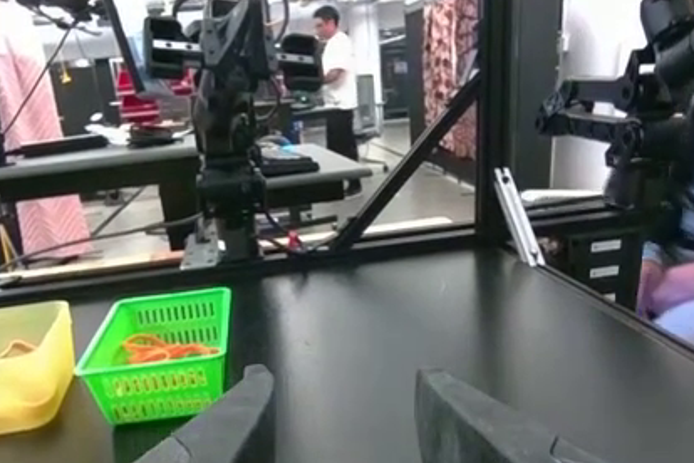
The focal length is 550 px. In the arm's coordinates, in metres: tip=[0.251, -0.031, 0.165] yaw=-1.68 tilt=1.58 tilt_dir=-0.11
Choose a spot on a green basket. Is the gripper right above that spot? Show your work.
Green basket: pixel (150, 391)
Going straight down, the gripper lands: below the picture
Gap right in the picture: about -0.138 m
Gap up in the picture: about 0.266 m
Picture right, in the arm's axes = (cos(yaw), sin(yaw)) = (cos(-1.68), sin(-1.68)) = (-0.109, -0.994)
Picture up, in the arm's axes = (-sin(yaw), cos(yaw)) = (0.994, -0.109)
Move = gap right * picture right + gap up * picture up = -0.138 * (-0.109, -0.994) + 0.266 * (0.994, -0.109) = (0.279, 0.108) m
New position = tip + move = (0.251, -0.031) + (0.279, 0.108) = (0.530, 0.077) m
Length of the move = sqrt(0.279^2 + 0.108^2) = 0.299 m
Lined up (within 0.02 m)? 0.299 >= 0.02, so no
